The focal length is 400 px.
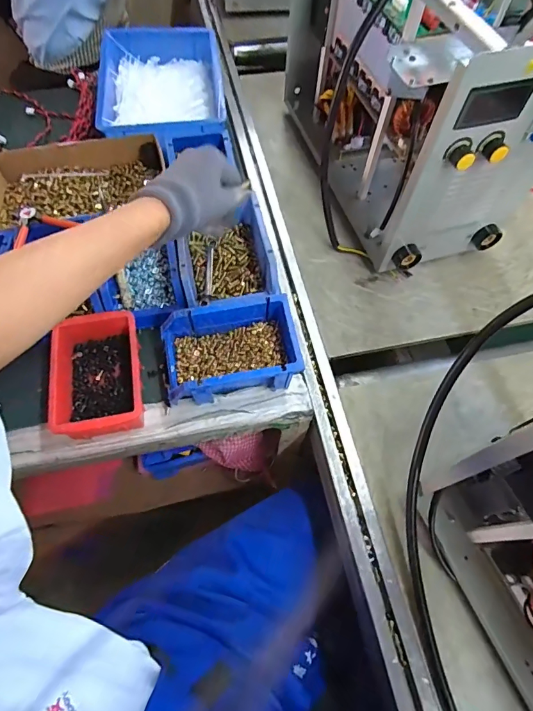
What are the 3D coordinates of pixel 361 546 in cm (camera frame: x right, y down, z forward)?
(10.9, 21.9, 46.0)

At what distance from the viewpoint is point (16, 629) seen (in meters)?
0.20

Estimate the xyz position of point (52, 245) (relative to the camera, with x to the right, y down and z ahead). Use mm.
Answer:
(-170, -88, 319)

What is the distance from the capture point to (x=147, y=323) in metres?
0.53

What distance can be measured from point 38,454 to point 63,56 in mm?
1002

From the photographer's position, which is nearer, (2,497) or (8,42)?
(2,497)

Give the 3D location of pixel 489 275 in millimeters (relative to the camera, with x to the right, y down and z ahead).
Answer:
(352, -126, 634)

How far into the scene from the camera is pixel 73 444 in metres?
0.48

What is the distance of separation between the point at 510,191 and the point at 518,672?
0.57 m

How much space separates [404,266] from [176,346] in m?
0.35

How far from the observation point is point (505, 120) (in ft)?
1.41

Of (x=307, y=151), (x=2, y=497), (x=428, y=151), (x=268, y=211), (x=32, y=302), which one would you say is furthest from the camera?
(x=307, y=151)

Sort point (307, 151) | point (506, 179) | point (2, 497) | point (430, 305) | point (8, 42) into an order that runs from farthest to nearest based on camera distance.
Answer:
point (8, 42) > point (307, 151) > point (430, 305) > point (506, 179) > point (2, 497)

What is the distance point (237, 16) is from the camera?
982 mm

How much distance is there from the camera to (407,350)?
1.914 feet

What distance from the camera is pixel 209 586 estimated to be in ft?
1.57

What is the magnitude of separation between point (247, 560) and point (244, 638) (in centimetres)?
8.2

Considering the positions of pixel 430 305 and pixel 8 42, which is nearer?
pixel 430 305

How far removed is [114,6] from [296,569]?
1.31 metres

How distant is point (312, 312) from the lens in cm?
60.4

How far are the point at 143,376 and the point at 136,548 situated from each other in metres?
0.59

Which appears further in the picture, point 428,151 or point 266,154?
point 266,154

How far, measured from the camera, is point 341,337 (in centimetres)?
58.4
